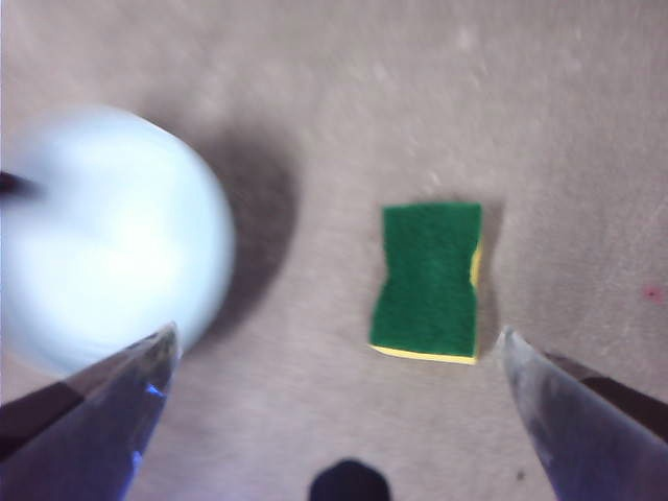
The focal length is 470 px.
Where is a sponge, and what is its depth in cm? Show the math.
Pixel: (428, 280)
Endpoints: (422, 357), (430, 202)
Span in pixels = sqrt((430 - 422)^2 + (357 - 202)^2) = 155 px
Real span: about 10.2 cm
Distance from the camera = focal length * real span / span in pixels = 470 * 10.2 / 155 = 30.9 cm
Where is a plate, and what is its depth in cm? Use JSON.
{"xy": [105, 235], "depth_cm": 40.1}
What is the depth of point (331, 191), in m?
0.38
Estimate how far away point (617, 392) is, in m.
0.10
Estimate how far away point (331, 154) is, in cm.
39.2
